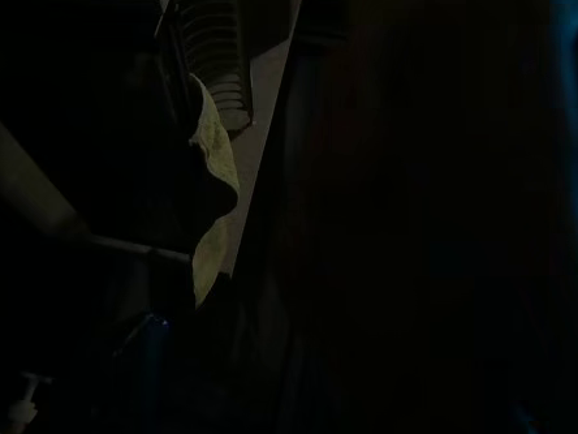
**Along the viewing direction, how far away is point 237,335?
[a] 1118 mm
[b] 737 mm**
[b] 737 mm

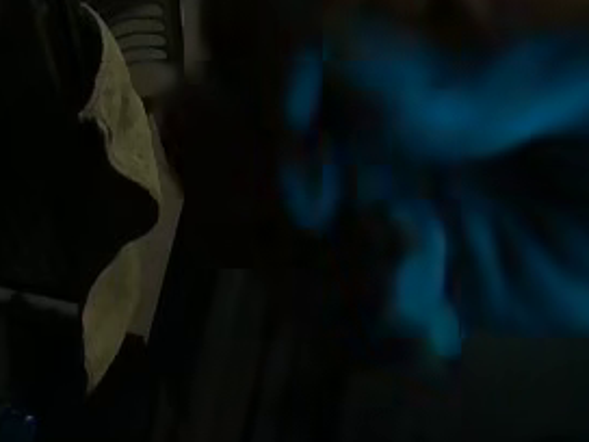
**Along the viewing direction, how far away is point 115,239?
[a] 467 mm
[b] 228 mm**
[a] 467 mm

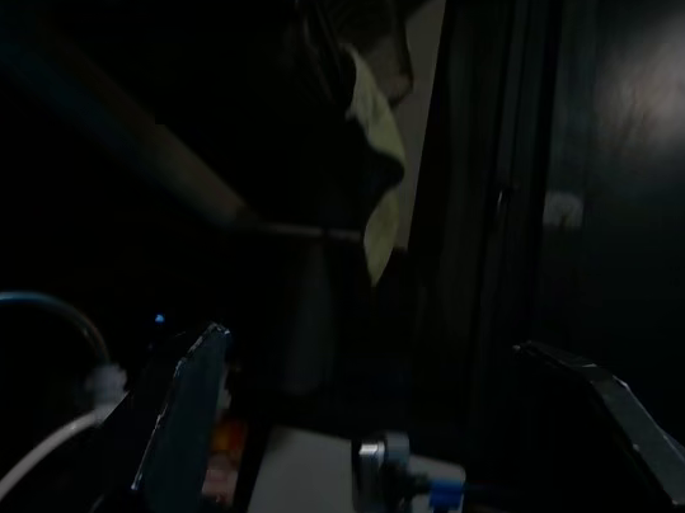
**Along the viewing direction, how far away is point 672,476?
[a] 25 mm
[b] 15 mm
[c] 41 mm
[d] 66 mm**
[d] 66 mm

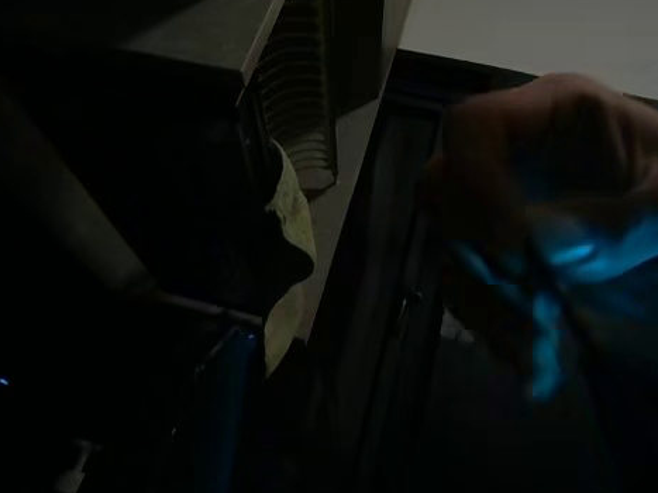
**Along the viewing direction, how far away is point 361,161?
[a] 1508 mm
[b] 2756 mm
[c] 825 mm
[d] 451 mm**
[c] 825 mm

